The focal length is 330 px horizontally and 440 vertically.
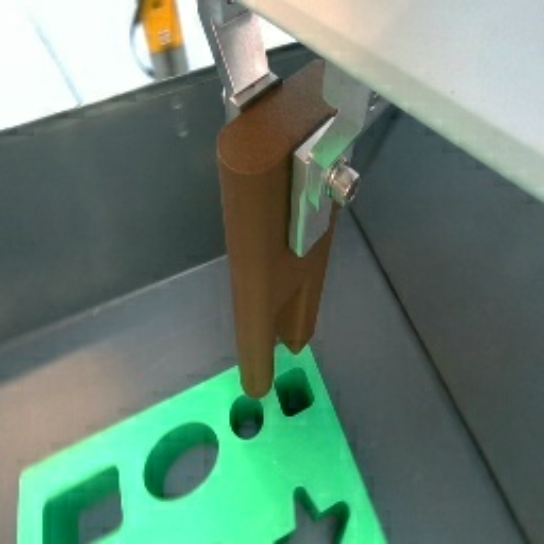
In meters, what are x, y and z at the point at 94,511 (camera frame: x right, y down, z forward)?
(-0.138, 0.145, 0.265)

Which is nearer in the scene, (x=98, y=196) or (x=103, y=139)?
(x=103, y=139)

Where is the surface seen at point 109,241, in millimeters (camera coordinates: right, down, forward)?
(-156, -23, 330)

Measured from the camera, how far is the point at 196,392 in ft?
0.86

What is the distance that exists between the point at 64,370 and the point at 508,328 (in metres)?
0.41

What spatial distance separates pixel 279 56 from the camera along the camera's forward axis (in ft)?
1.00

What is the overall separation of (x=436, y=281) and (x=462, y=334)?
44 millimetres

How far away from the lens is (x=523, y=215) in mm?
274

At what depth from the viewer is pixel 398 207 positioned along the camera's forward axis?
1.180 ft

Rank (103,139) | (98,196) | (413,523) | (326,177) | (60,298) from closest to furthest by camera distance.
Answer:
(326,177)
(413,523)
(103,139)
(98,196)
(60,298)

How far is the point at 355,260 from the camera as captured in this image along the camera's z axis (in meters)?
0.38

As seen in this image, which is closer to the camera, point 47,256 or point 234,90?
point 234,90

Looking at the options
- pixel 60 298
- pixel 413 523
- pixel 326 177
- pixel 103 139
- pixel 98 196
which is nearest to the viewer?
pixel 326 177

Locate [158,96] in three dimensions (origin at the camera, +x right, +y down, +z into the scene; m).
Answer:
(-0.093, -0.114, 0.287)

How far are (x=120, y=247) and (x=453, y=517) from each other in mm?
350

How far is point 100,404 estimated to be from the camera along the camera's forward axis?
1.021 feet

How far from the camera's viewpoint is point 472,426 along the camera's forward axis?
285 millimetres

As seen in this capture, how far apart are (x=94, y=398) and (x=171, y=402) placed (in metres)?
0.10

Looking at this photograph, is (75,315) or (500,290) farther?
(75,315)

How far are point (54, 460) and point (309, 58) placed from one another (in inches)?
13.02

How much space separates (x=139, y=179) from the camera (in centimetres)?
31.3

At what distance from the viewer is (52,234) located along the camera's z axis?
30.9cm

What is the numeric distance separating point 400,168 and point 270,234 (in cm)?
28.4
